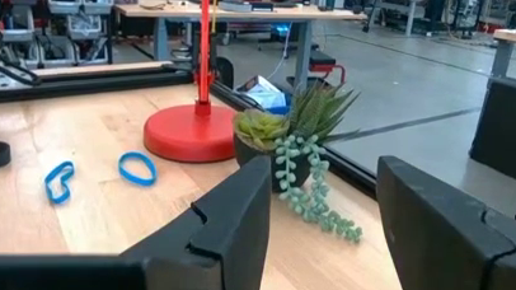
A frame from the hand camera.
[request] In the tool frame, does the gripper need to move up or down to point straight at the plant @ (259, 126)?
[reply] Down.
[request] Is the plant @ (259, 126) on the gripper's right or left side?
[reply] Left!
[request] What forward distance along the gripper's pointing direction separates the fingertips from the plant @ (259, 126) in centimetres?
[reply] 31.1 cm forward.
